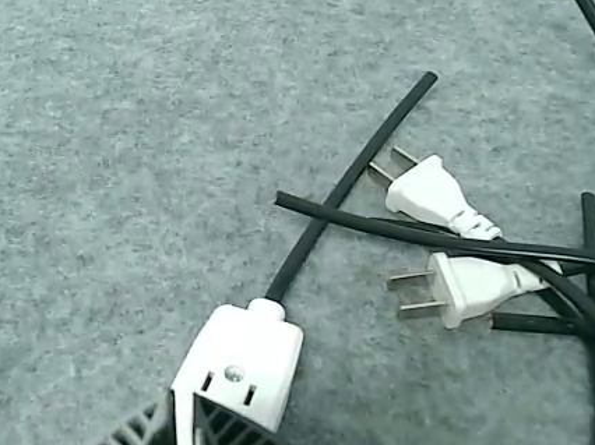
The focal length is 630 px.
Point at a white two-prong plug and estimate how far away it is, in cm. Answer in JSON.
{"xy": [468, 286], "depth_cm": 19.7}
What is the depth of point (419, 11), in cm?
29.1
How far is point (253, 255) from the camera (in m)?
0.218
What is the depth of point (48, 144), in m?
0.246
